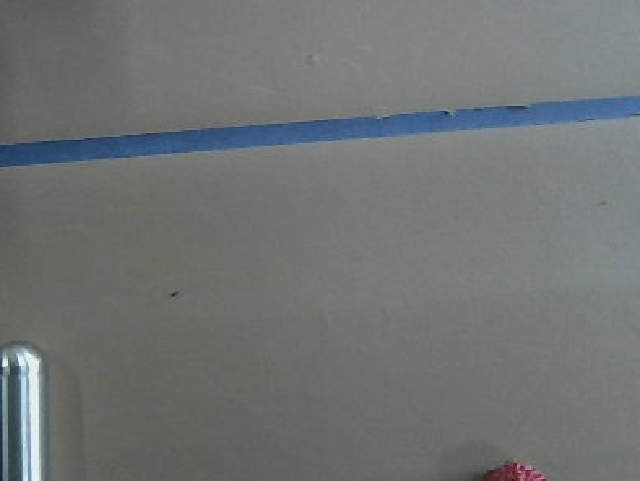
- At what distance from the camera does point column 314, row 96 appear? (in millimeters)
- 337 mm
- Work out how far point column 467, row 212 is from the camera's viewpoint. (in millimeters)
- 347 mm
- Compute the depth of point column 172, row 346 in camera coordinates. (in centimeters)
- 32.8 cm
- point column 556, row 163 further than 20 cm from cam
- Yep
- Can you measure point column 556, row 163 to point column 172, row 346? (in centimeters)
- 19.1 cm
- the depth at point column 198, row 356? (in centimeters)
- 33.0 cm
